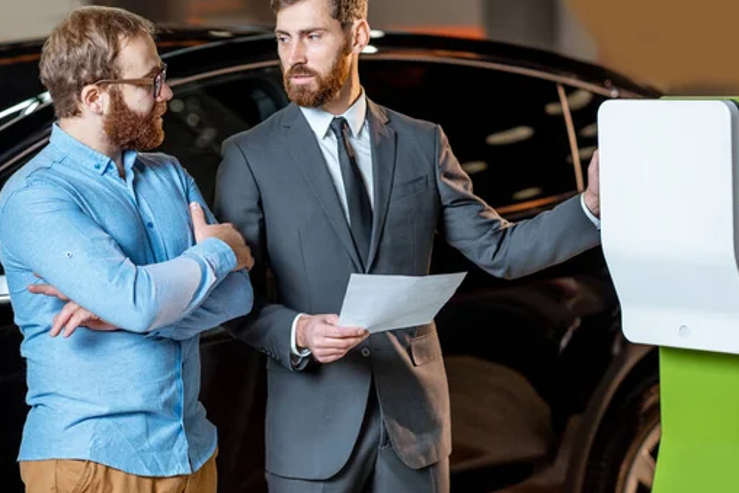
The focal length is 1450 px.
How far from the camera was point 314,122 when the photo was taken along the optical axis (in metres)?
2.84

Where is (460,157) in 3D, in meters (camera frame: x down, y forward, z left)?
(-0.22, 3.57, -0.22)

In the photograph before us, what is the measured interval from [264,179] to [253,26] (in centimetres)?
92

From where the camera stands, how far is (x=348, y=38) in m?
2.83

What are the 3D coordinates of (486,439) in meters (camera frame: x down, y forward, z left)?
(0.47, 3.54, -0.29)

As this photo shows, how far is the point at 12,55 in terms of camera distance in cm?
352

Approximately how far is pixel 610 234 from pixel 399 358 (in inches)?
24.8

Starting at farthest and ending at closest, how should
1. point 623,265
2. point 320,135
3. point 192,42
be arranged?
point 192,42, point 320,135, point 623,265

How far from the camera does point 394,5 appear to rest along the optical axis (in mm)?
7727

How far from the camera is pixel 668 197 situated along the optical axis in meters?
2.29

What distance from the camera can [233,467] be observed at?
317 cm

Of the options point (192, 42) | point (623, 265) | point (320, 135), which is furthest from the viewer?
point (192, 42)

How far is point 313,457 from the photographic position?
9.14ft

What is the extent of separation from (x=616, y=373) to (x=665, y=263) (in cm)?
142

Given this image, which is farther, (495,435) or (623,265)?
(495,435)

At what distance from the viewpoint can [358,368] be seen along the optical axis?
2.81m

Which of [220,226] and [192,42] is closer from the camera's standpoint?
[220,226]

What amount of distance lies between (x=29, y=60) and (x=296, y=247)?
106 cm

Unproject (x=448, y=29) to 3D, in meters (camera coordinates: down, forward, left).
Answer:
(-1.14, 7.65, -0.42)

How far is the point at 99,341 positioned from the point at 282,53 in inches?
28.6

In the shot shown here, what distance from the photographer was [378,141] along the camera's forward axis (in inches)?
113

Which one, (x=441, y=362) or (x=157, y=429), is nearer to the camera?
(x=157, y=429)

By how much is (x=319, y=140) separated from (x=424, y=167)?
0.22m
